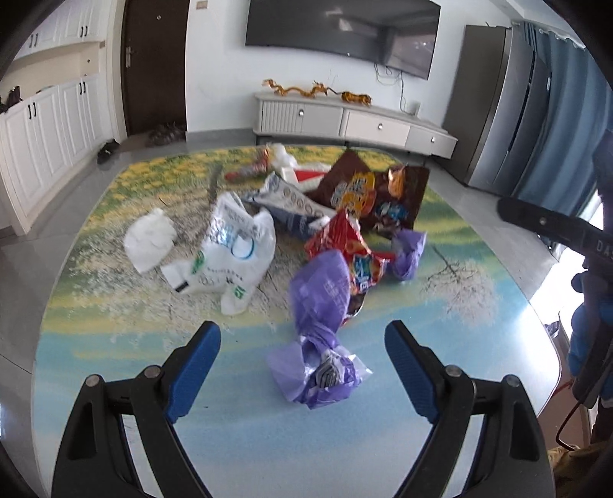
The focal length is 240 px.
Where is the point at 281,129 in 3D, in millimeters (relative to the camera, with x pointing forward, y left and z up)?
(1509, 157, 927)

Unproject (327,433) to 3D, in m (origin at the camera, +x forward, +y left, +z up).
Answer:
(0.123, -0.016, -0.115)

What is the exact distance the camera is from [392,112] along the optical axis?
1.656m

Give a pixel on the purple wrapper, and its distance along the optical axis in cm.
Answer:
(318,318), 14.5 cm

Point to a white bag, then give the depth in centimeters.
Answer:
[226,253], 18.6 centimeters

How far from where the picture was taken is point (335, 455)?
0.112m

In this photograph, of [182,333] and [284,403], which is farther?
[182,333]

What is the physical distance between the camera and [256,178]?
33.4cm

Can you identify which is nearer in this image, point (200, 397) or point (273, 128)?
point (200, 397)

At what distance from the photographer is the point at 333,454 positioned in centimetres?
11.2

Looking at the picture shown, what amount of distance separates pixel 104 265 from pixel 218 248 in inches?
5.80

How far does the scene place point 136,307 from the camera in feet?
0.544

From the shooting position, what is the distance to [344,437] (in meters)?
0.121

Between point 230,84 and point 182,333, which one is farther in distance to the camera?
point 230,84

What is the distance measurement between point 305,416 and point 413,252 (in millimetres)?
172

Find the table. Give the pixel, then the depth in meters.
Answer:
(115,344), 0.137 meters

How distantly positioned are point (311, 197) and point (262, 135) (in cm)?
164.3

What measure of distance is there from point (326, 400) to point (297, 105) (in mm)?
1713

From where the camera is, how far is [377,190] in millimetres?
211

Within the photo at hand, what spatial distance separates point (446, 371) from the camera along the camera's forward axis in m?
0.066
